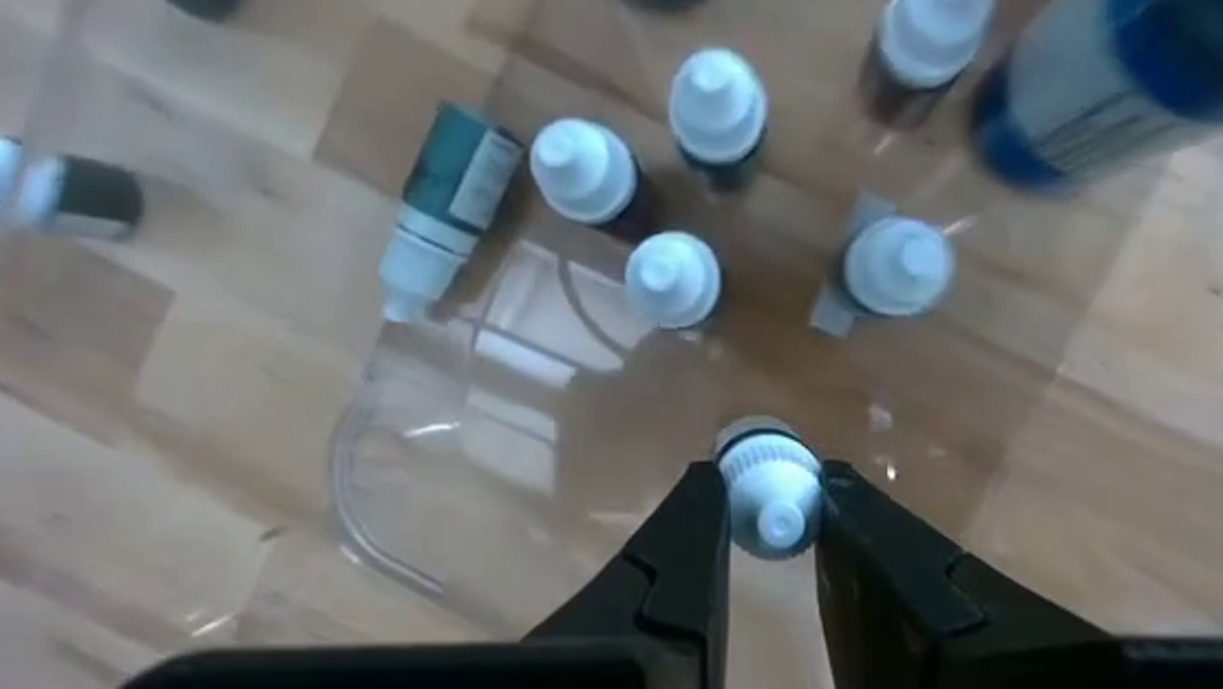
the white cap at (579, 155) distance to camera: 12.2 cm.
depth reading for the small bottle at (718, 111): 12.3 cm.
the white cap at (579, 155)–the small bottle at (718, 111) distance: 2.5 cm.
